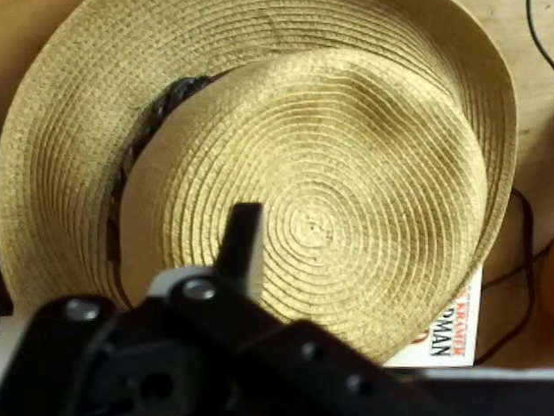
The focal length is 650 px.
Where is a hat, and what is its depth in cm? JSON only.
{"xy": [346, 128], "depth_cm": 32.6}
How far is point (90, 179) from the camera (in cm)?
35.3
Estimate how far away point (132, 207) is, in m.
0.30
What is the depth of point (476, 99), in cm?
42.9
